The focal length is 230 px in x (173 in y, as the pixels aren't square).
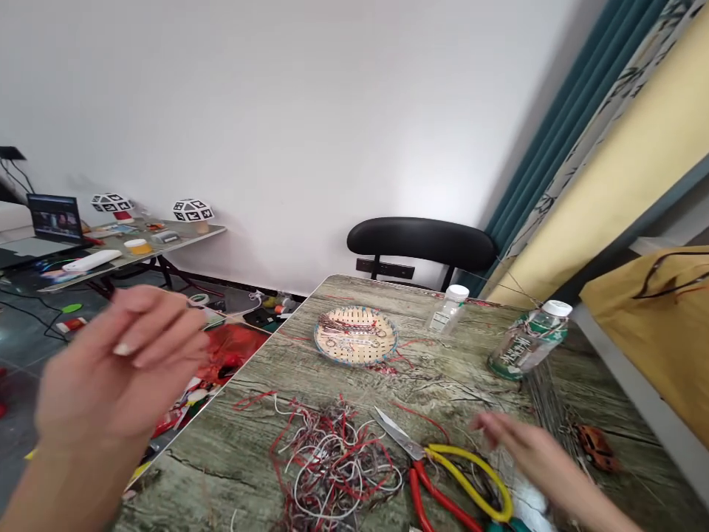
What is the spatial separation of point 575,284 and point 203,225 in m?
1.45

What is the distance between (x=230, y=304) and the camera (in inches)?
58.12

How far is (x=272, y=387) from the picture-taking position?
421 mm

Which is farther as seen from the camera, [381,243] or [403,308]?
[381,243]

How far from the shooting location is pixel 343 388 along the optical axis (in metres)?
0.42

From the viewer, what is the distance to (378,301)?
655 mm

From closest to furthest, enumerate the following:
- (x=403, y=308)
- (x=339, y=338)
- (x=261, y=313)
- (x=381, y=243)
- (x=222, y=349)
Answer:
(x=339, y=338) < (x=403, y=308) < (x=381, y=243) < (x=222, y=349) < (x=261, y=313)

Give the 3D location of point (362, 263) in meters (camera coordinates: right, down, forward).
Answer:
(0.037, -0.012, 1.084)

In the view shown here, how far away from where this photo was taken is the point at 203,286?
5.180 ft

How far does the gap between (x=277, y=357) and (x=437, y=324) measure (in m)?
0.36

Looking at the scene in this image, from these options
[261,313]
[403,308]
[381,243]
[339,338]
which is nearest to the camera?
[339,338]

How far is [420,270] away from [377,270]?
0.19 metres

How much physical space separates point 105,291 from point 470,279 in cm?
165.7

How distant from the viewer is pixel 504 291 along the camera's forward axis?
66.5 cm

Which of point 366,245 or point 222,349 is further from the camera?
point 222,349

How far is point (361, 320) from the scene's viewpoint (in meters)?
0.57

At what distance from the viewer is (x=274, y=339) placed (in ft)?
1.72

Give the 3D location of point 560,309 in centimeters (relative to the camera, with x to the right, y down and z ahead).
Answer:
(31.1, 8.8, 35.6)

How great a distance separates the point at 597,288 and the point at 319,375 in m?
0.58

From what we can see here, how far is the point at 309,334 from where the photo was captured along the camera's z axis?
548 mm

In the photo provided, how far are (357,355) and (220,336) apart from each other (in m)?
0.94

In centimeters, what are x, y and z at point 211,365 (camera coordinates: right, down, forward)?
(-60.0, 55.6, 96.8)

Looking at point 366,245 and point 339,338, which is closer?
point 339,338
